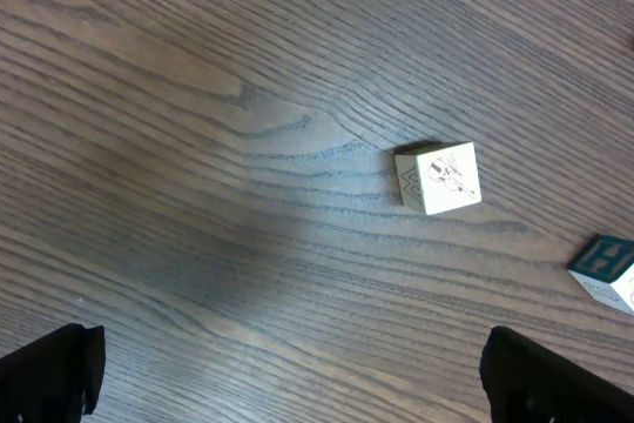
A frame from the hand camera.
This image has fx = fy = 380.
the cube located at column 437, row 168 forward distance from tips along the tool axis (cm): 11
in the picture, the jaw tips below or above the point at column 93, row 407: above
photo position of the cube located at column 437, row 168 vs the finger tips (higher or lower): higher
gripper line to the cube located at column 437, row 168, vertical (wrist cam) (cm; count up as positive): +1
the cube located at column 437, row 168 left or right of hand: right
